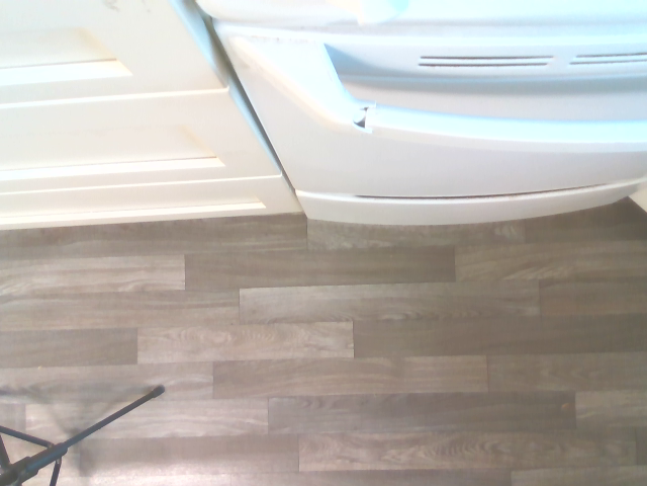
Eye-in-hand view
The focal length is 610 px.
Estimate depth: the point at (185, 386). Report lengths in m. Depth: 1.078 m.
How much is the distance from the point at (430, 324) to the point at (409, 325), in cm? I'd say 3.5 cm.
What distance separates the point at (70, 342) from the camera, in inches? Looks like 43.2 in.
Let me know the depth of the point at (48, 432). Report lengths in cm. Maybe 108.8 cm.
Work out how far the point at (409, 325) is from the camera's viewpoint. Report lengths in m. 1.064 m or so.
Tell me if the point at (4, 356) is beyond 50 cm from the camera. Yes
